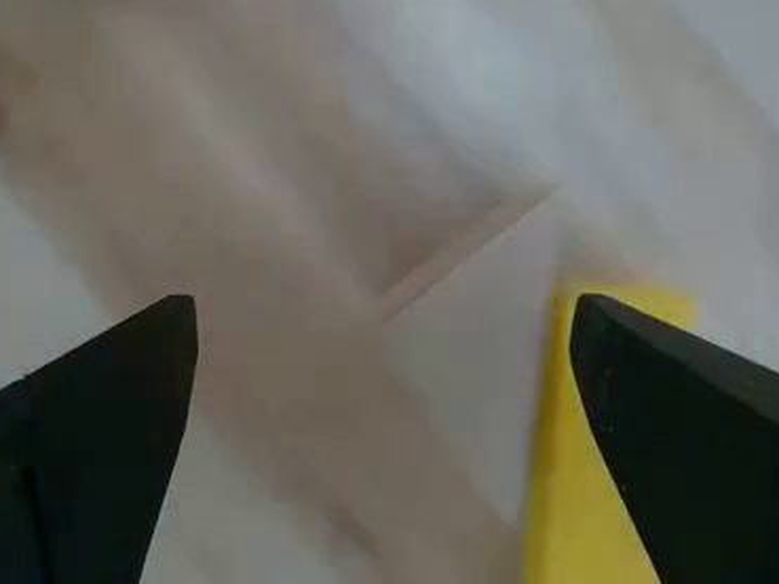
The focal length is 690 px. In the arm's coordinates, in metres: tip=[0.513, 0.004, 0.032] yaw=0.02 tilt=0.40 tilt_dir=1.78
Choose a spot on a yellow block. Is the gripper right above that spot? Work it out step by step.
Yellow block: pixel (583, 549)
Where the gripper would land: (386, 304)
Gap right in the picture: about 0.037 m
Gap up in the picture: about -0.044 m
Picture right, in the arm's axes = (cos(yaw), sin(yaw)) = (cos(0.02), sin(0.02)) = (1.000, 0.020)
Picture up, in the arm's axes = (-sin(yaw), cos(yaw)) = (-0.020, 1.000)
Move = gap right * picture right + gap up * picture up = 0.037 * (1.000, 0.020) + (-0.044) * (-0.020, 1.000) = (0.038, -0.043) m
Goal = tip + move = (0.513, 0.004) + (0.038, -0.043) = (0.551, -0.039) m
Distance to move = sqrt(0.038^2 + (-0.043)^2) = 0.057 m
Lined up (within 0.02 m)? 0.057 >= 0.02, so no
